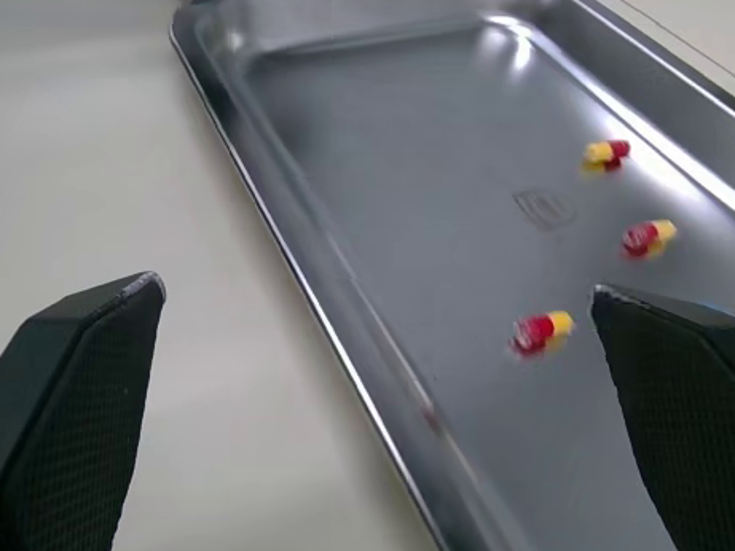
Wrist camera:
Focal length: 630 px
Between pixel (x=141, y=50) and pixel (x=692, y=324), the one that comes first in depth is pixel (x=692, y=324).
The distance between the lens and pixel (x=83, y=75) is 25.6 centimetres.
The scene depth at pixel (x=670, y=147) is 27.3 centimetres.
Depth-wise, of pixel (x=464, y=102) and pixel (x=235, y=332), the nearer is pixel (x=235, y=332).
The distance from the camera to pixel (x=349, y=139) comes out to 24.9 centimetres.
